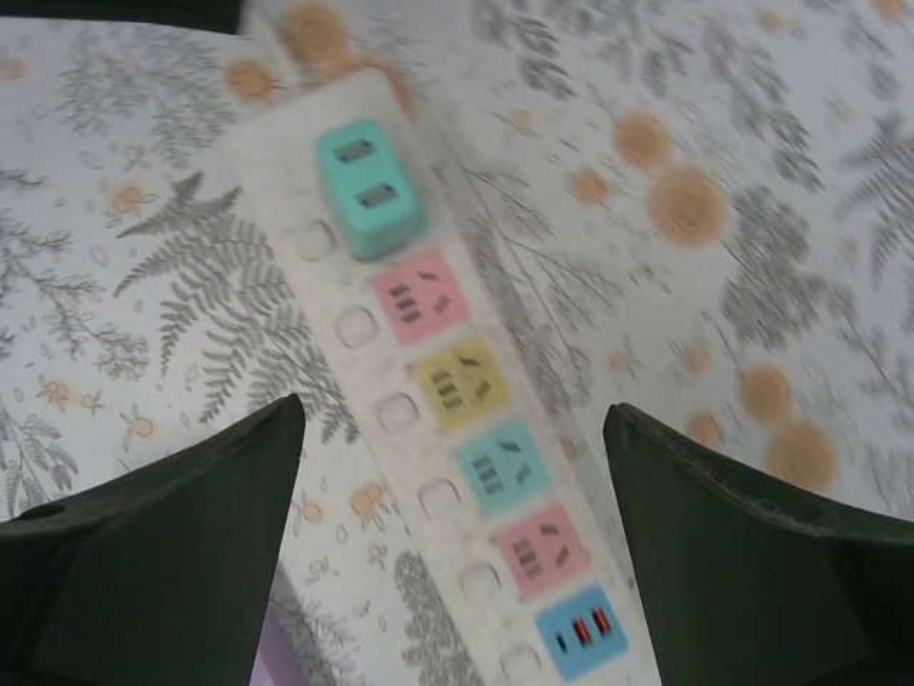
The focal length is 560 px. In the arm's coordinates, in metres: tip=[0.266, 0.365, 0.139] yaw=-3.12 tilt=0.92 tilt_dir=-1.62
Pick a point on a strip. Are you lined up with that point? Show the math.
Strip: at (272, 157)
Spot straight below the gripper: (435, 395)
Error right in the image ≈ -0.071 m
Error up in the image ≈ 0.102 m
Image right, in the arm's axes = (cos(yaw), sin(yaw)) = (cos(-3.12), sin(-3.12)) = (-1.000, -0.022)
Image up, in the arm's axes = (-sin(yaw), cos(yaw)) = (0.022, -1.000)
Move = error right * image right + error up * image up = -0.071 * (-1.000, -0.022) + 0.102 * (0.022, -1.000) = (0.073, -0.100) m
Target = tip + move = (0.266, 0.365) + (0.073, -0.100) = (0.339, 0.265) m
Length of the move = sqrt(0.073^2 + (-0.100)^2) = 0.124 m
Lined up (within 0.02 m)? 0.124 >= 0.02, so no
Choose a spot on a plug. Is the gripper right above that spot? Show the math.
Plug: at (367, 189)
Spot straight below the gripper: (435, 395)
Error right in the image ≈ -0.026 m
Error up in the image ≈ 0.075 m
Image right, in the arm's axes = (cos(yaw), sin(yaw)) = (cos(-3.12), sin(-3.12)) = (-1.000, -0.022)
Image up, in the arm's axes = (-sin(yaw), cos(yaw)) = (0.022, -1.000)
Move = error right * image right + error up * image up = -0.026 * (-1.000, -0.022) + 0.075 * (0.022, -1.000) = (0.028, -0.074) m
Target = tip + move = (0.266, 0.365) + (0.028, -0.074) = (0.294, 0.291) m
Length of the move = sqrt(0.028^2 + (-0.074)^2) = 0.079 m
Lined up (within 0.02 m)? 0.079 >= 0.02, so no
